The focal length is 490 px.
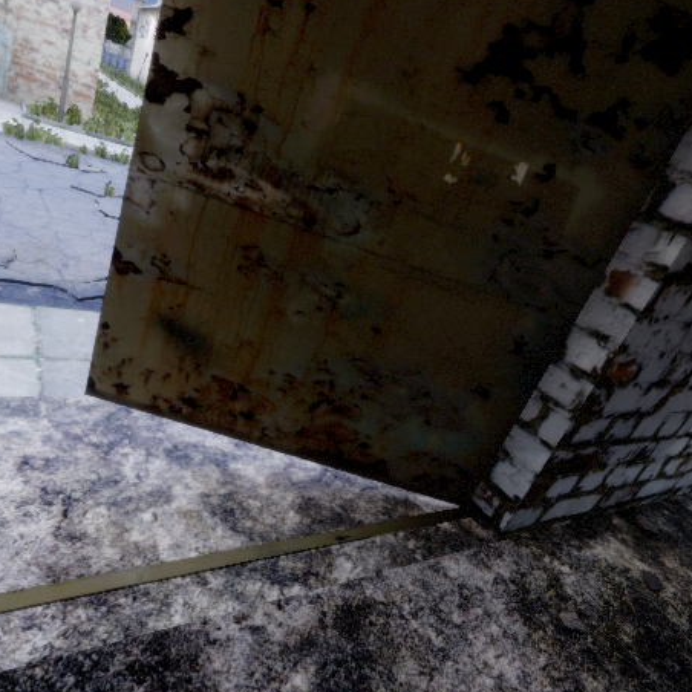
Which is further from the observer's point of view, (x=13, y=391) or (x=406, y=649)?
(x=13, y=391)

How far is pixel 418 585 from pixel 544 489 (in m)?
1.15

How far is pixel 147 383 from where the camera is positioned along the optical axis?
317 centimetres

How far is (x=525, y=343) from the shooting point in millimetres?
3180

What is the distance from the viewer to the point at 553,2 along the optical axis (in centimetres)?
242

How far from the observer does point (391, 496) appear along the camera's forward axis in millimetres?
3602

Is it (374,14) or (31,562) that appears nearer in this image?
(31,562)

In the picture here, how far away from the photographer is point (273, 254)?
286cm

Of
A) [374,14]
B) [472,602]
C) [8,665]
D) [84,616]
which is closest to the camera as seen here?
[8,665]

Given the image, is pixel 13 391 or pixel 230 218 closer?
pixel 230 218

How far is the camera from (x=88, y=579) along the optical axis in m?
2.14

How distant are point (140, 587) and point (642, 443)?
3.67 meters

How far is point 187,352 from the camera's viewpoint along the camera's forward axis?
122 inches

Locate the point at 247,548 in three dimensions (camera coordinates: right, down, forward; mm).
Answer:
(-533, 1068, 2620)

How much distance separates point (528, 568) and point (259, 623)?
1962mm

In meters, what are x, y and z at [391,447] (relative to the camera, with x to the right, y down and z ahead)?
(0.30, 0.70, 3.46)

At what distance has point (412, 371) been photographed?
3225 millimetres

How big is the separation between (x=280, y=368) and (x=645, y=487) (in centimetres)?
358

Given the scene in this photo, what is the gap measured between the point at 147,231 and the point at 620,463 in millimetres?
3806

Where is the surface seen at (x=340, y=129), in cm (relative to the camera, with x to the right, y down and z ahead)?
(-4, -118, 260)

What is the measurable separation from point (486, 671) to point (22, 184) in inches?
364

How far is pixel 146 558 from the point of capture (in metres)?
2.38

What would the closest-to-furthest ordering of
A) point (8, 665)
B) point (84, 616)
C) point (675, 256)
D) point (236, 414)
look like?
point (8, 665) < point (84, 616) < point (675, 256) < point (236, 414)
